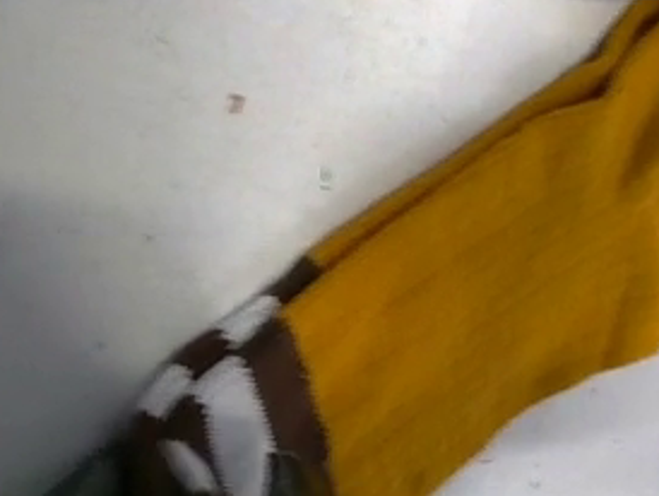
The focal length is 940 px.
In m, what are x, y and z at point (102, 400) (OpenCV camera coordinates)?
(-0.035, 0.023, 0.140)

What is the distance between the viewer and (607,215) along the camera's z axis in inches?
8.48

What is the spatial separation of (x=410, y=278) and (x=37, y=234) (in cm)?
7.7

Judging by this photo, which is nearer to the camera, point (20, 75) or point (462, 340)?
point (20, 75)

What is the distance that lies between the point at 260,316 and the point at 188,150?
0.109 feet

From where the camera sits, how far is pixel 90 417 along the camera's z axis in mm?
139

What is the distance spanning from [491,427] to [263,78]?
113mm

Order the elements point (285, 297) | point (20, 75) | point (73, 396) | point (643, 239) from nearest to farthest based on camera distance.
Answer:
point (20, 75) < point (73, 396) < point (285, 297) < point (643, 239)

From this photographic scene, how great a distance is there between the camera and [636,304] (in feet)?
0.778

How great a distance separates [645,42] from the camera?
0.205 m

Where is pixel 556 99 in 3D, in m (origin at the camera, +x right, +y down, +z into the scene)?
(0.044, -0.029, 0.195)

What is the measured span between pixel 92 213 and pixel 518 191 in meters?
0.095

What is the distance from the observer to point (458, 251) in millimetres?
185

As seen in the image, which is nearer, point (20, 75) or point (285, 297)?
point (20, 75)

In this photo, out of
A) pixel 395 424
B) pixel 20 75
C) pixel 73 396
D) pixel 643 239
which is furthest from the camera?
pixel 643 239

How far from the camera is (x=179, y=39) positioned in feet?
0.416

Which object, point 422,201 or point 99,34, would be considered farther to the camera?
point 422,201

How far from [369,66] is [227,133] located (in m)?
0.030

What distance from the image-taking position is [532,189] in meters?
0.194

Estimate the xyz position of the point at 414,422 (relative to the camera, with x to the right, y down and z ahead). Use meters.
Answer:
(0.018, 0.036, 0.195)

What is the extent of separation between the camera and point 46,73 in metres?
0.114

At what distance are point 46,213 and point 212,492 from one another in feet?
0.170

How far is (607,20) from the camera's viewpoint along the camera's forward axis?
0.202 metres
